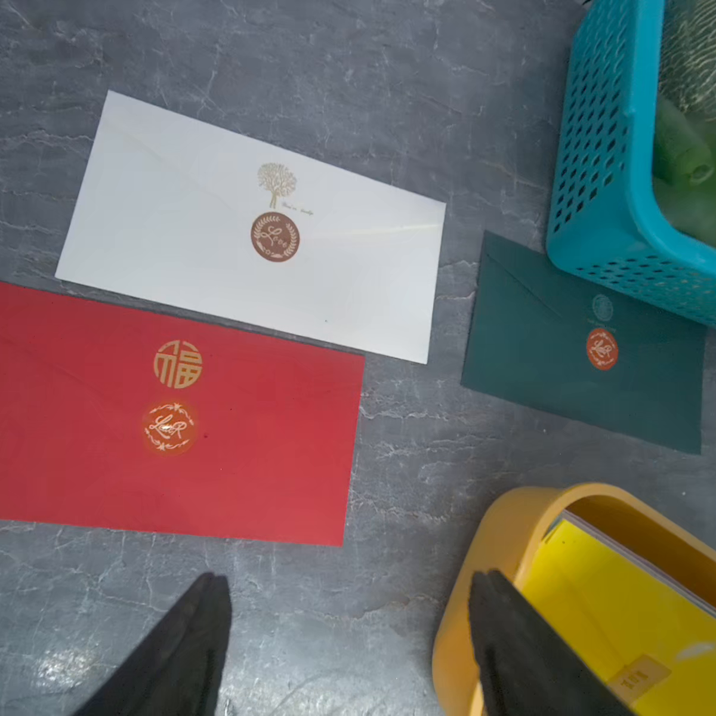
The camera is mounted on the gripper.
Input: After mirroring the image top-to-bottom, which would appear higher, the white envelope at (250, 228) or the red envelope at (131, 416)?
A. the white envelope B. the red envelope
Output: B
Input: From the camera's view, is it untrue that the white envelope at (250, 228) is not to the right of the red envelope at (131, 416)?
A. yes B. no
Output: A
Input: Is less or more of the red envelope at (131, 416) found on the photo's right half than on its left half?
A. less B. more
Output: A
Input: If the gripper slid straight sideways into the dark green envelope at (585, 347), which side of the dark green envelope at (585, 347), as the camera sees it, would not take the hit, right or left?
A. right B. left
Output: A
Input: Holding the white envelope at (250, 228) still, which way must the gripper be shifted, left or right as the camera sees it, to end up at the white envelope at (250, 228)?
A. right B. left
Output: B
Input: Pushing it toward the image centre, which direction does the dark green envelope at (585, 347) go: left or right?
A. right B. left
Output: B
